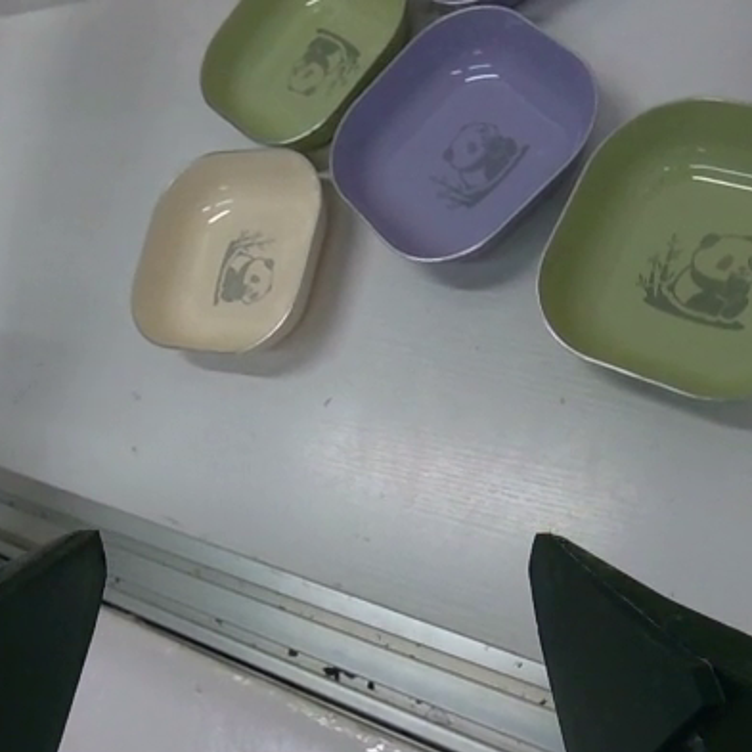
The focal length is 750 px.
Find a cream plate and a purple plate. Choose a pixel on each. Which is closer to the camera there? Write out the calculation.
Cream plate: at (238, 224), depth ≈ 53.8 cm
Purple plate: at (481, 113), depth ≈ 46.1 cm
Comparison: 46.1 < 53.8
Closer: purple plate
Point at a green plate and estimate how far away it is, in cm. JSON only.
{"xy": [728, 230], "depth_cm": 37.9}
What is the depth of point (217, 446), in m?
0.509
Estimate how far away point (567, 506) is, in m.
0.391
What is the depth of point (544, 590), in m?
0.140
